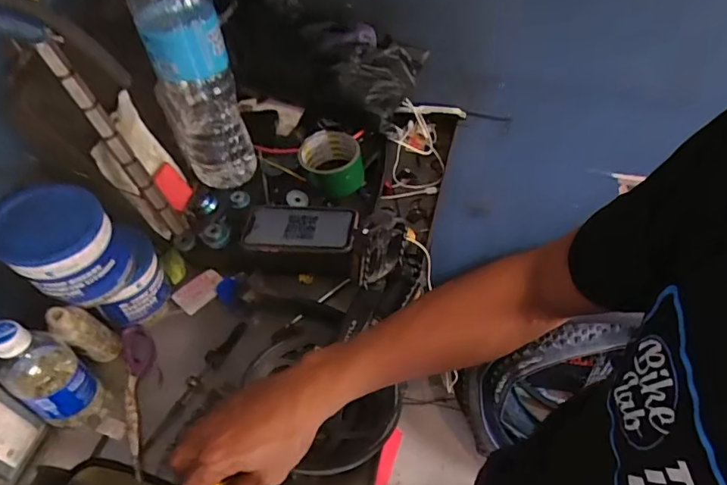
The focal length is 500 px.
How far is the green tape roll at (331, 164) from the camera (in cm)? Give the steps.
Edges: (331, 130), (331, 198)
True size across the view ≈ 9.9 cm
Apparent size = 198 - 130 = 68 px
Distance from the camera = focal length * true size / apparent size = 500 * 9.9 / 68 = 72.8 cm
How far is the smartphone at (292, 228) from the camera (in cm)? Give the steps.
Edges: (248, 228), (352, 233)
True size across the view ≈ 14.5 cm
Apparent size = sqrt((352 - 248)^2 + (233 - 228)^2) = 104 px
Distance from the camera = focal length * true size / apparent size = 500 * 14.5 / 104 = 69.7 cm
